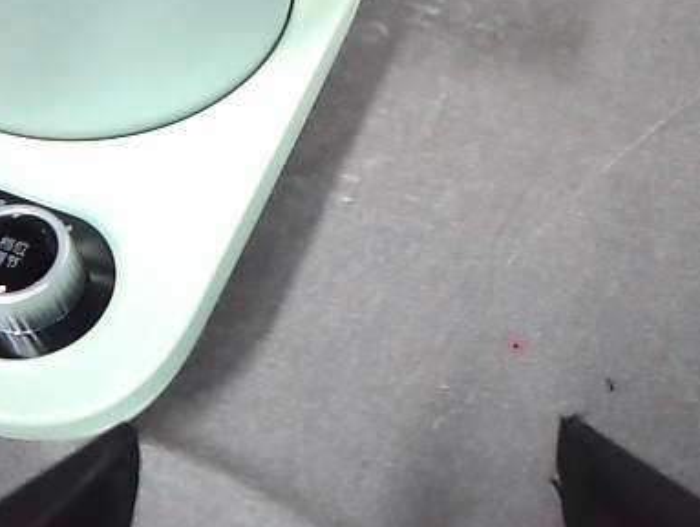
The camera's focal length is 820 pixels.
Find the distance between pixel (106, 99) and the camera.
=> 26.3 cm
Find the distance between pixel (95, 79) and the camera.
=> 25.4 cm
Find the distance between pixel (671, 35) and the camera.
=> 40.0 cm
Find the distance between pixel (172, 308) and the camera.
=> 25.2 cm
